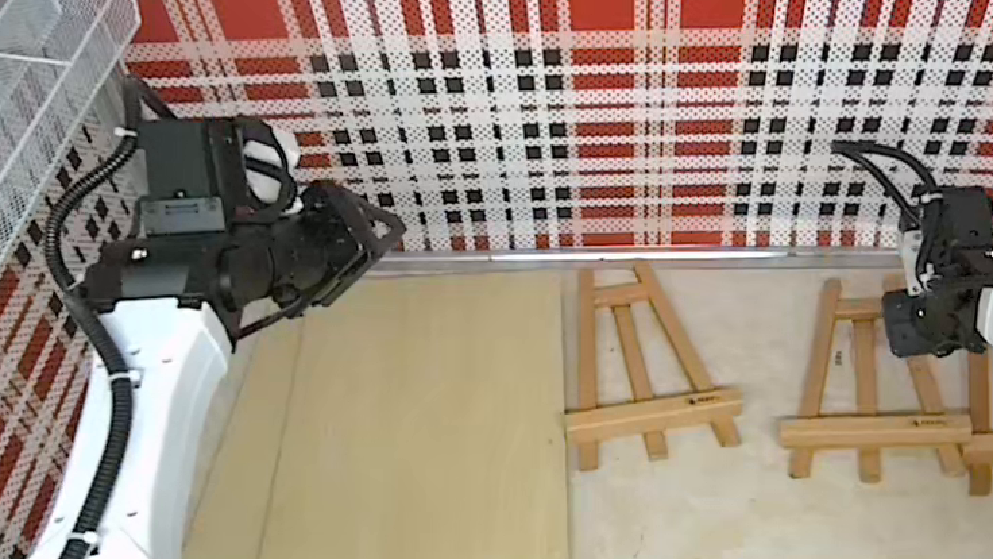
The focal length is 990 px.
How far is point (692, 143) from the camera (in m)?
1.163
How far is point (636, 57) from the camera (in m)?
1.067
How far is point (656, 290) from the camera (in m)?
1.185
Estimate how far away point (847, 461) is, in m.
1.054
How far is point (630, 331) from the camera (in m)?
1.161
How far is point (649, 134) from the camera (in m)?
1.154
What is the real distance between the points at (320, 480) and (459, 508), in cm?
14.6
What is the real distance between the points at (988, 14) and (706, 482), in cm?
57.2
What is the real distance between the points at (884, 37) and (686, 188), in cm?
29.9
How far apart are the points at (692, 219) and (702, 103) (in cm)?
18.6
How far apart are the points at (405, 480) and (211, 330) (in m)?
0.484
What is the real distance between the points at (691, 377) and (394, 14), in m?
0.498
